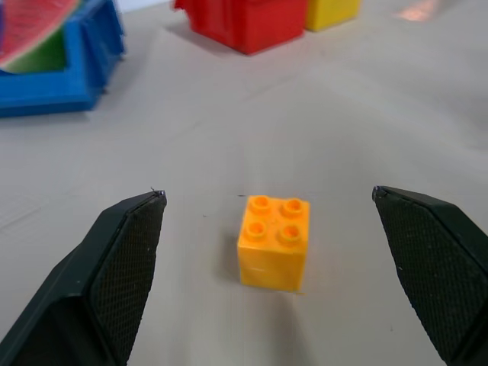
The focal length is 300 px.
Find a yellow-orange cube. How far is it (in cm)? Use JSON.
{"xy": [273, 236], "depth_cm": 13.6}
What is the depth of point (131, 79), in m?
0.325
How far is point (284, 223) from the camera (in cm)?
14.1
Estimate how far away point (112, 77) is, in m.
0.330
